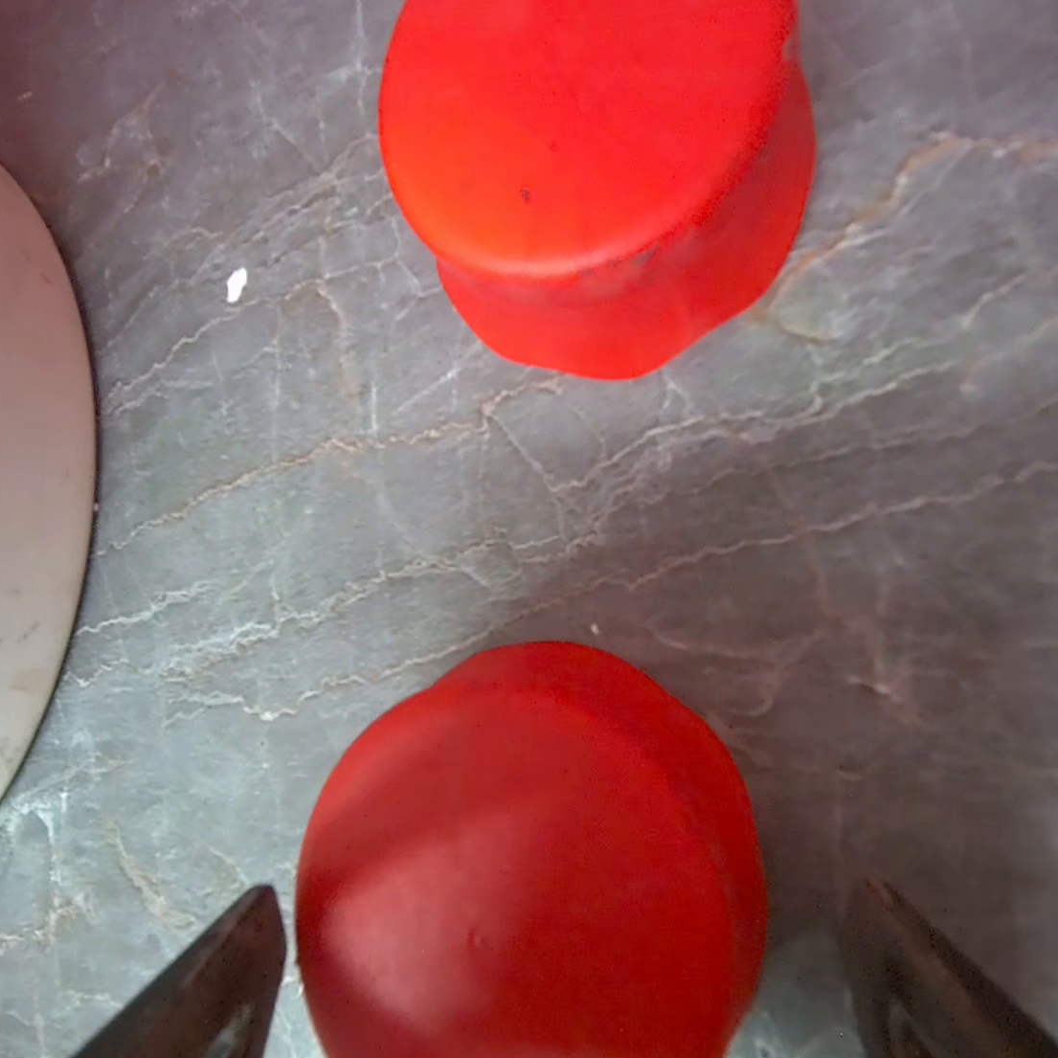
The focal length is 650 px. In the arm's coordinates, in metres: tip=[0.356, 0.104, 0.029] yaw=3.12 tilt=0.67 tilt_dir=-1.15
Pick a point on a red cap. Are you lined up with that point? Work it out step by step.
Red cap: at (596, 133)
Spot straight below the gripper: (560, 930)
Gap right in the image ≈ 0.010 m
Gap up in the image ≈ 0.106 m
Image right, in the arm's axes = (cos(yaw), sin(yaw)) = (cos(3.12), sin(3.12)) = (-1.000, 0.022)
Image up, in the arm's axes = (-sin(yaw), cos(yaw)) = (-0.022, -1.000)
Move = gap right * image right + gap up * image up = 0.010 * (-1.000, 0.022) + 0.106 * (-0.022, -1.000) = (-0.012, -0.106) m
Target = tip + move = (0.356, 0.104) + (-0.012, -0.106) = (0.344, -0.002) m
Length of the move = sqrt((-0.012)^2 + (-0.106)^2) = 0.107 m
Lined up (within 0.02 m)? 0.107 >= 0.02, so no
